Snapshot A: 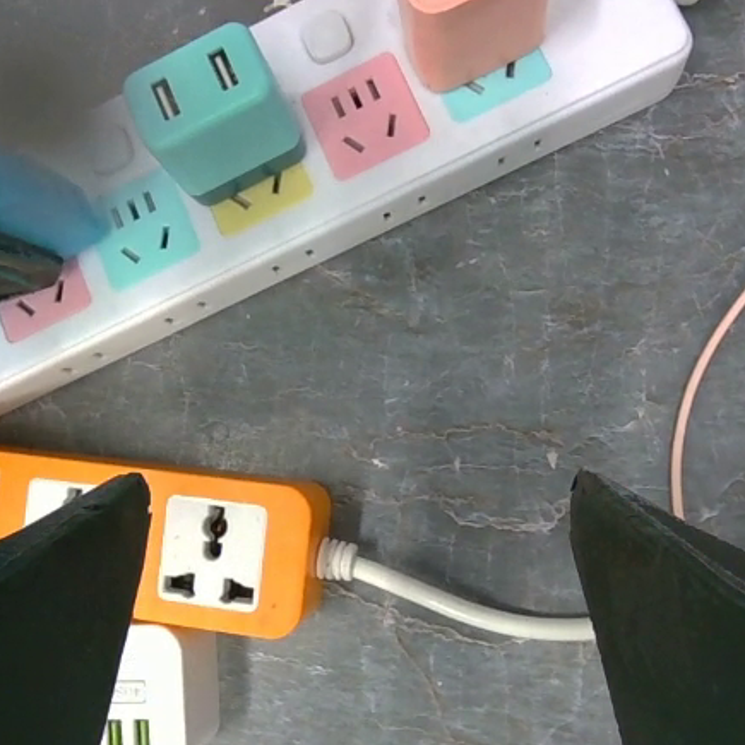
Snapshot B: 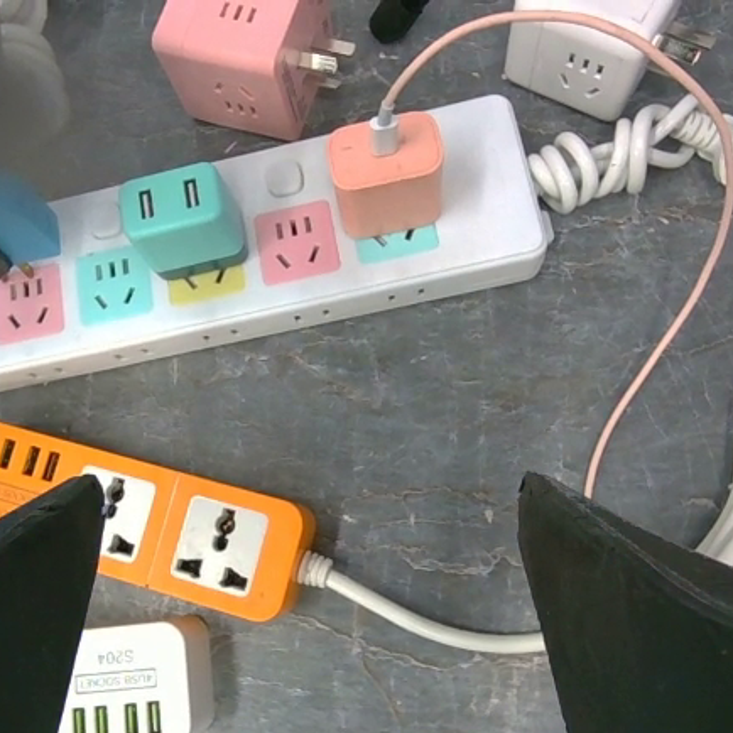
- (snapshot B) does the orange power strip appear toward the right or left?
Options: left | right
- left
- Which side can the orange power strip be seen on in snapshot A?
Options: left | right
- left
